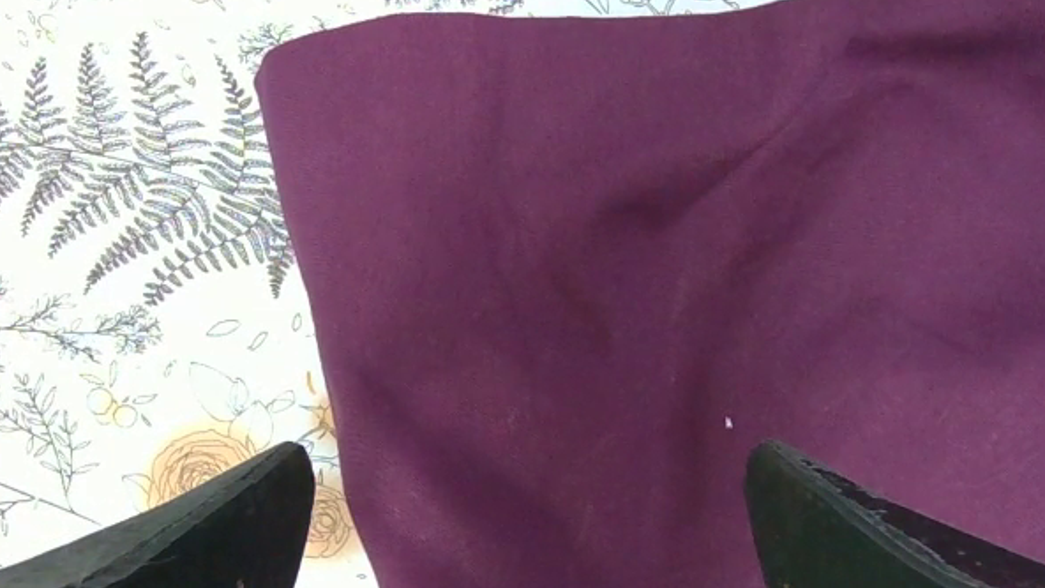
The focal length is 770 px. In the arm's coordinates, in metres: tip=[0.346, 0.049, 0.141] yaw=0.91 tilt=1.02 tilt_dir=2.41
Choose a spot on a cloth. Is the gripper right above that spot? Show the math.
Cloth: pixel (858, 223)
Spot straight below the gripper: (503, 462)
Gap right in the picture ≈ 0.114 m
Gap up in the picture ≈ 0.076 m
Picture right, in the arm's axes = (cos(yaw), sin(yaw)) = (cos(0.91), sin(0.91)) = (0.614, 0.790)
Picture up, in the arm's axes = (-sin(yaw), cos(yaw)) = (-0.790, 0.614)
Move = gap right * picture right + gap up * picture up = 0.114 * (0.614, 0.790) + 0.076 * (-0.790, 0.614) = (0.010, 0.137) m
Goal = tip + move = (0.346, 0.049) + (0.010, 0.137) = (0.356, 0.186) m
Distance to move = sqrt(0.010^2 + 0.137^2) = 0.137 m
Lined up (within 0.02 m)? 0.137 >= 0.02, so no
